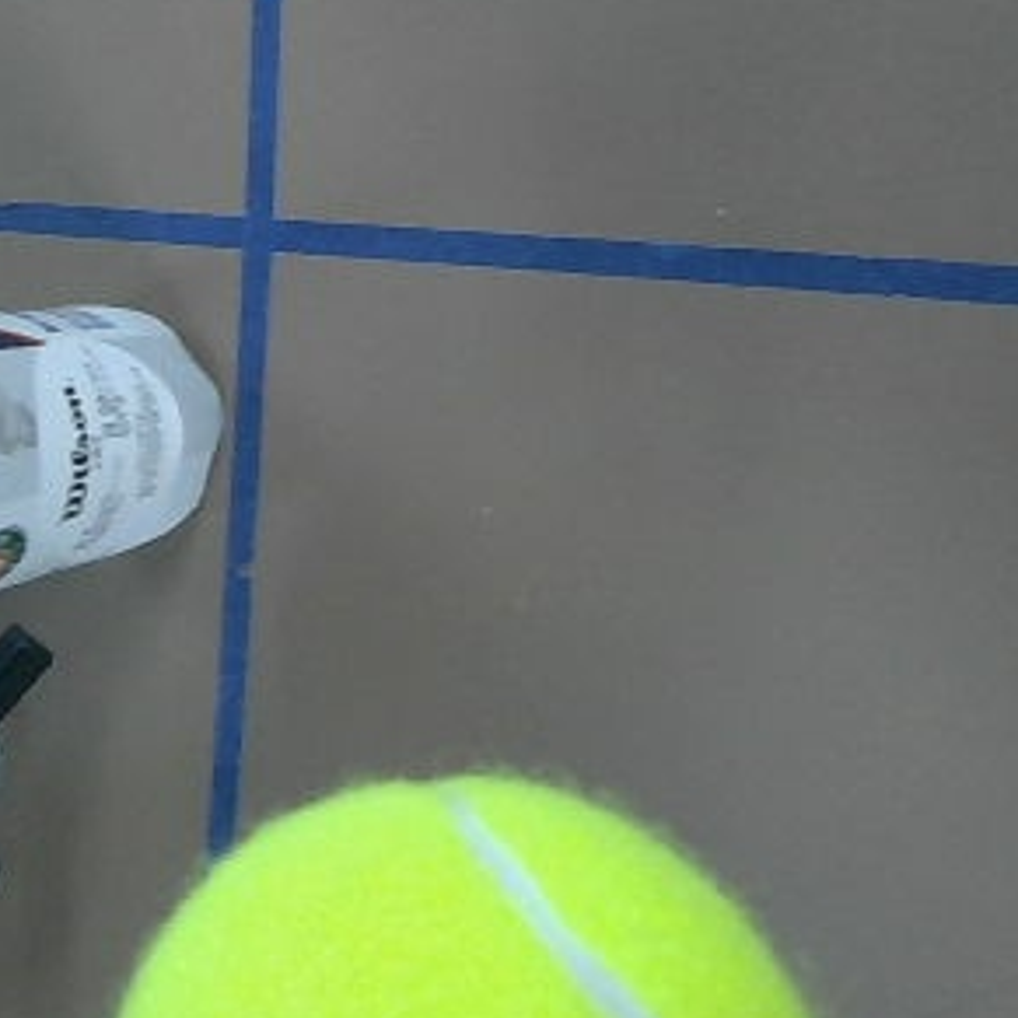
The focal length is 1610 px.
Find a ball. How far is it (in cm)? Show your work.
Position in the image: (477, 946)
Endpoints: (148, 948), (767, 948)
Apparent span = 767 - 148 = 619 px
Physical span: about 5.2 cm
Distance = focal length * physical span / apparent span = 1610 * 5.2 / 619 = 13.5 cm
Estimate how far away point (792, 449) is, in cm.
42.8
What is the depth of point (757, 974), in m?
0.130
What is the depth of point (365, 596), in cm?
48.0
